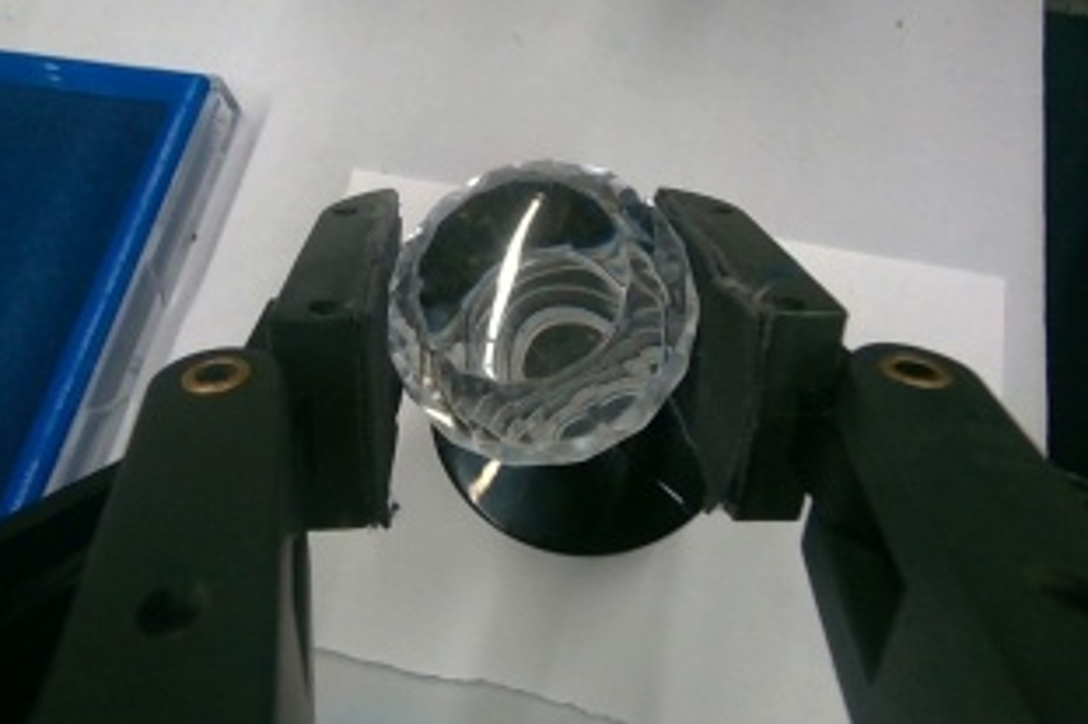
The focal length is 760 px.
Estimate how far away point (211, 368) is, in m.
0.08
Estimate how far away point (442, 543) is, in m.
0.15
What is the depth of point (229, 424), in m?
0.07
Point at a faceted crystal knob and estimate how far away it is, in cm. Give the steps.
Location: (592, 281)
Opposite edges: (390, 313), (697, 313)
Size in pixels = 697 - 390 = 307 px
Physical size ≈ 3.4 cm
Depth = focal length × physical size / size in pixels = 760 × 3.4 / 307 = 8.4 cm
